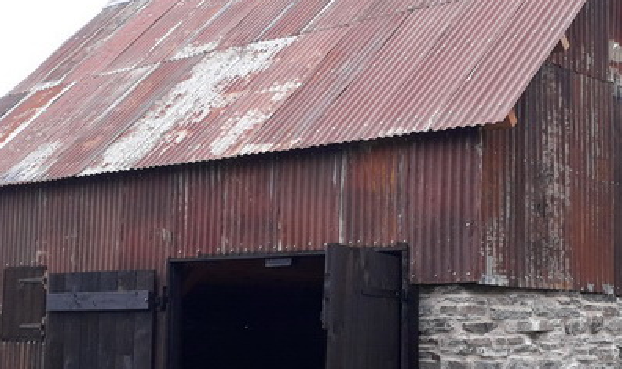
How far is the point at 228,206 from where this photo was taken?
12.4m

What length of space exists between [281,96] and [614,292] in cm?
440

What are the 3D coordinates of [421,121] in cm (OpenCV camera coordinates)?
(108, -61, 1085)

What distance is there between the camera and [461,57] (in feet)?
38.5

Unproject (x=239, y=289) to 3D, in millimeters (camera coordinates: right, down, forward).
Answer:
(-1143, 1688, 18025)

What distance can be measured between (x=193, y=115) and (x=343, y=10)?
2.51 m

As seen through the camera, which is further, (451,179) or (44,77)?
(44,77)

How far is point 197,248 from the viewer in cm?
1264

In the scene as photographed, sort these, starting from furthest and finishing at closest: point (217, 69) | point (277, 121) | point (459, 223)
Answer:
point (217, 69), point (277, 121), point (459, 223)

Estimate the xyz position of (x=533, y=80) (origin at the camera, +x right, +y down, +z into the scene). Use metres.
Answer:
(2.29, -1.07, 11.46)

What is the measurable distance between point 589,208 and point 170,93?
585 centimetres

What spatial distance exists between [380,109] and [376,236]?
135 cm

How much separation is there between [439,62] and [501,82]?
3.86 ft

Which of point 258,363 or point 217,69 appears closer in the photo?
point 217,69

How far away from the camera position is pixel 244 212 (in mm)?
12238

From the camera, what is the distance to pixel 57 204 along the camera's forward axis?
47.2ft

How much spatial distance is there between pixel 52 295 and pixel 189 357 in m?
4.63

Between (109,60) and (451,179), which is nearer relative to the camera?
(451,179)

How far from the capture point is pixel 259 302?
18.5 metres

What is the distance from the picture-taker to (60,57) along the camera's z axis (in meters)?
19.4

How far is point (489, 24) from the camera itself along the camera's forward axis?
12184 mm

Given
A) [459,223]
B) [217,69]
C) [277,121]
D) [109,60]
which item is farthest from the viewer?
[109,60]

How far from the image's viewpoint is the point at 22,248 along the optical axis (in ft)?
48.5
